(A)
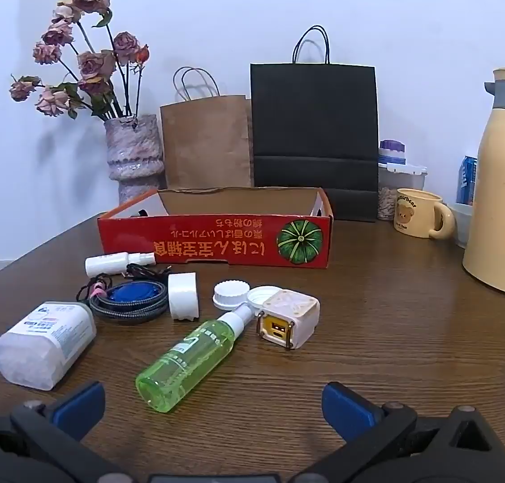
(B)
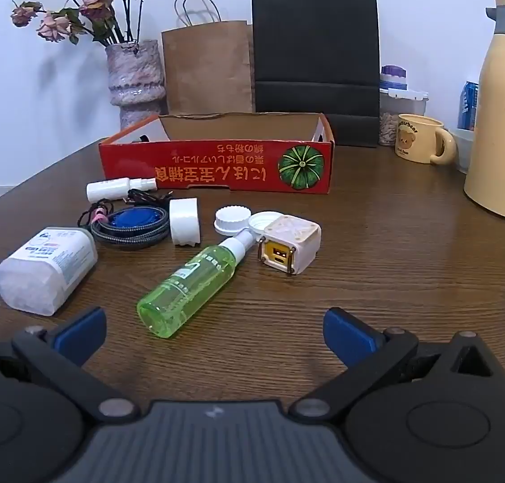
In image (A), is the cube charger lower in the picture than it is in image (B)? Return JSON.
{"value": "yes"}
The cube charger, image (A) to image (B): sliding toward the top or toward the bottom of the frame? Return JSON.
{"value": "toward the top"}
